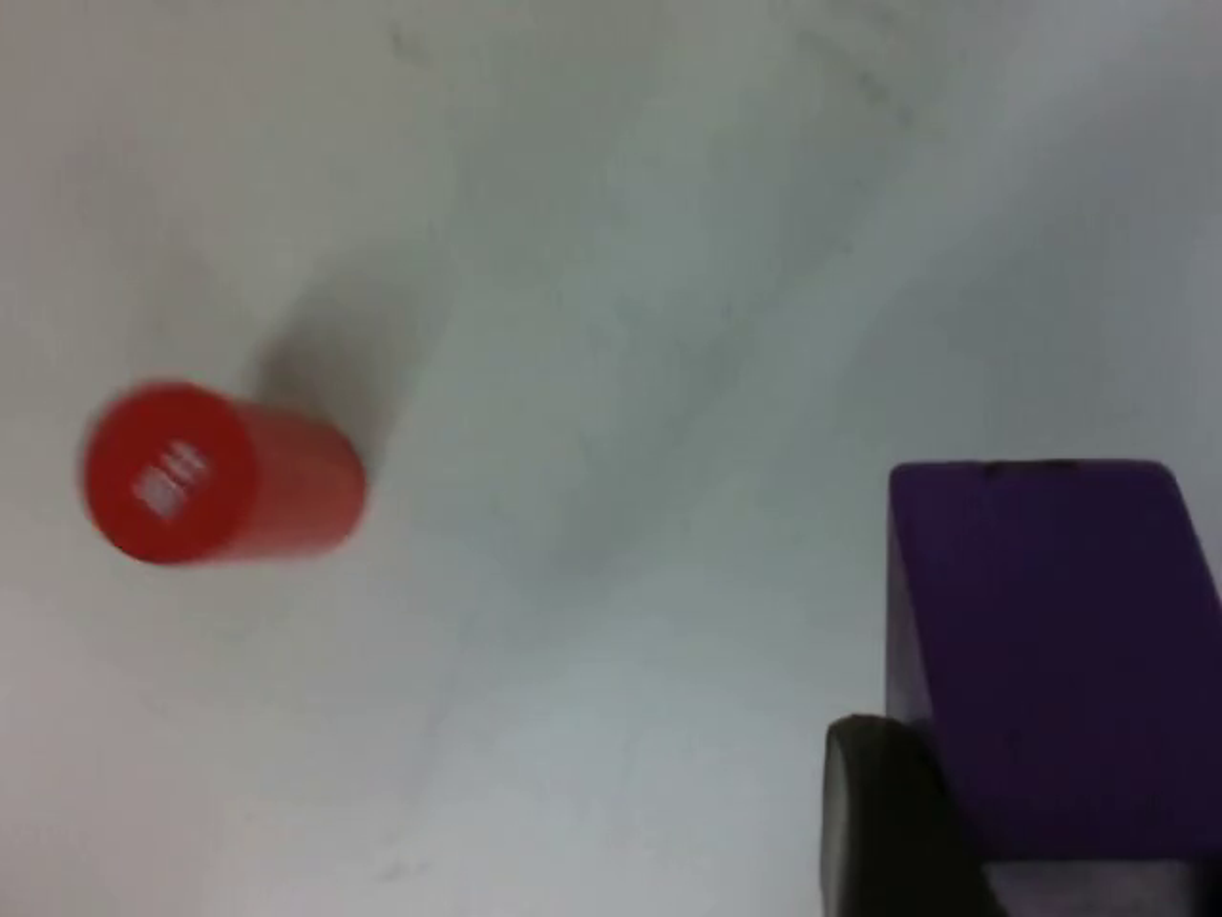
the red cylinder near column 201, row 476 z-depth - 190 mm
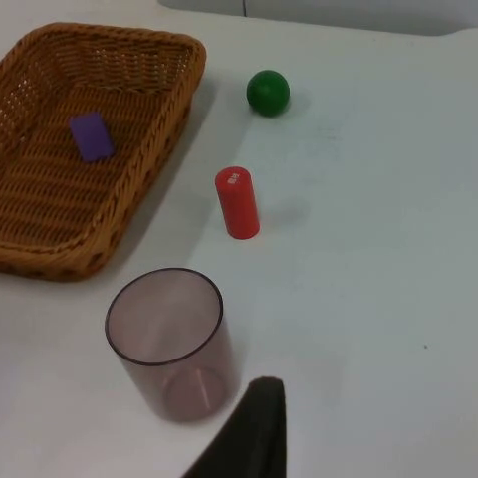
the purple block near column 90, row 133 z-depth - 569 mm
